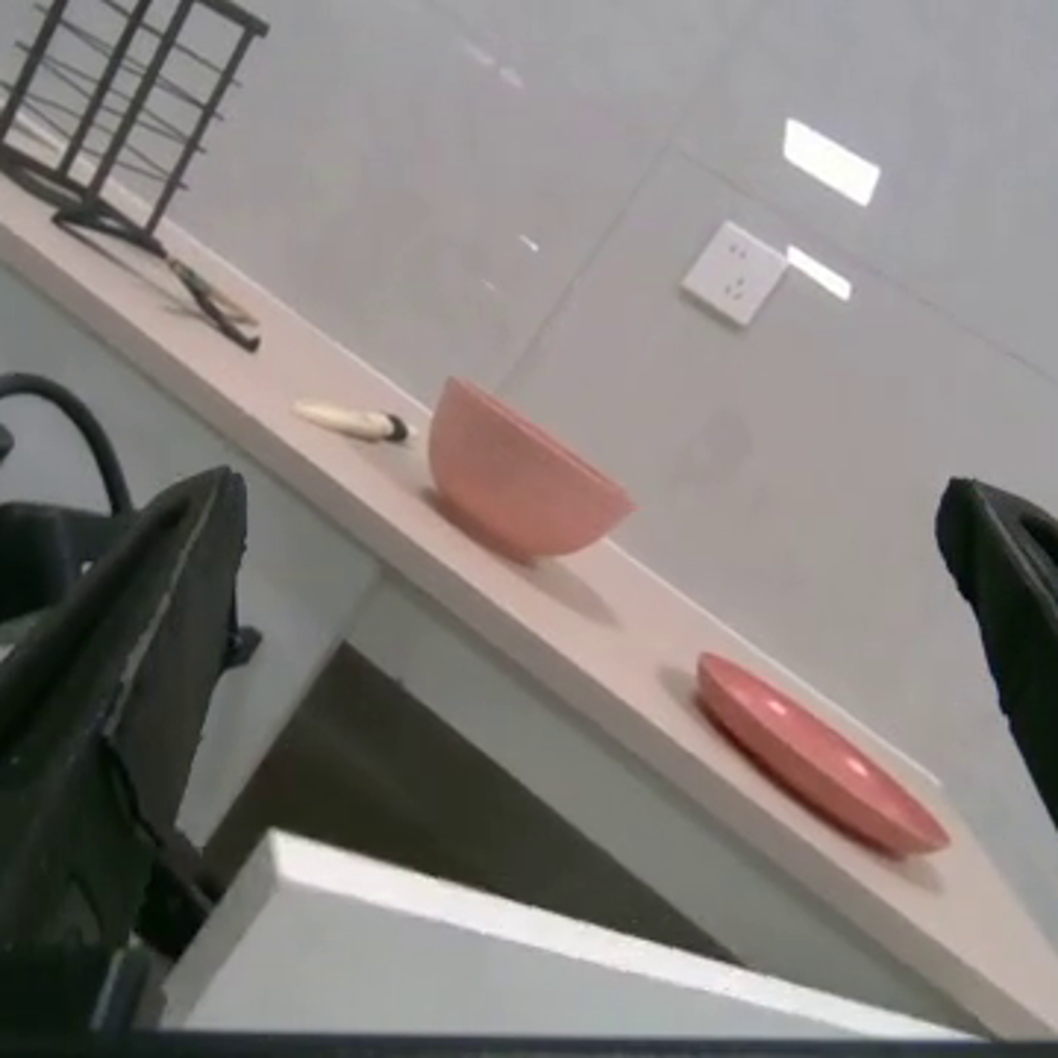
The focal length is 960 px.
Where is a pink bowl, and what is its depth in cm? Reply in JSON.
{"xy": [527, 498], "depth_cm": 56.6}
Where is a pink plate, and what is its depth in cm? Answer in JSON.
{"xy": [783, 736], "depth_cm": 50.7}
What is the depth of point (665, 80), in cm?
107.0
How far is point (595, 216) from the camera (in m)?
1.085
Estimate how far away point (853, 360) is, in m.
1.007
